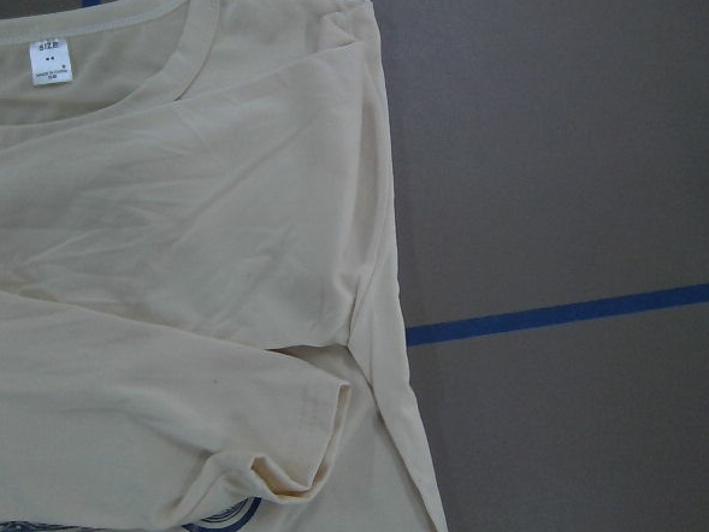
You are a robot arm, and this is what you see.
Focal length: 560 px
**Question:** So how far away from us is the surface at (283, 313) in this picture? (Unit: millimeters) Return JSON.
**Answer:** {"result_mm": 291}

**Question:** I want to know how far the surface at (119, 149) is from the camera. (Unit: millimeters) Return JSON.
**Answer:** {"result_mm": 299}

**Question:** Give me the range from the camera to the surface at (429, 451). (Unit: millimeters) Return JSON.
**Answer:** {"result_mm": 286}

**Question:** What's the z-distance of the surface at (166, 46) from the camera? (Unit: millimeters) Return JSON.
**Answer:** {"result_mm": 311}

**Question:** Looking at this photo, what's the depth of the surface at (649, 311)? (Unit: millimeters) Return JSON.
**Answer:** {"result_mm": 309}

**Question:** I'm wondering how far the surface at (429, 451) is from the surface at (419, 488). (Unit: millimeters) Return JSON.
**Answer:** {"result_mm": 18}

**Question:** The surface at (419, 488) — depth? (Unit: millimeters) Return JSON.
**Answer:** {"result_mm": 279}

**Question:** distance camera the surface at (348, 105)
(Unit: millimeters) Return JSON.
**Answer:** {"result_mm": 308}

